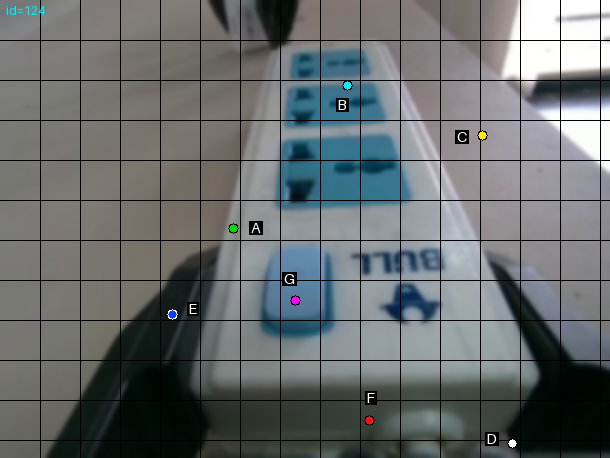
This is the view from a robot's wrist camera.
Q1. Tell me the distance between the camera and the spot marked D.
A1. About 2.6 inches.

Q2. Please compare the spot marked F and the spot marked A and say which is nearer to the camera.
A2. The spot marked F.

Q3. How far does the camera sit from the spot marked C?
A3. About 6.7 inches.

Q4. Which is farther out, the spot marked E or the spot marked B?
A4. The spot marked B.

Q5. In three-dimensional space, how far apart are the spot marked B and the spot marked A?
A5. About 3.2 inches.

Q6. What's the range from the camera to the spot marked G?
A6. About 2.5 inches.

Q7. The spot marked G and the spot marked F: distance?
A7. About 0.9 inches.

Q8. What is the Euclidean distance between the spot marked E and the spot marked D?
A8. About 2.6 inches.

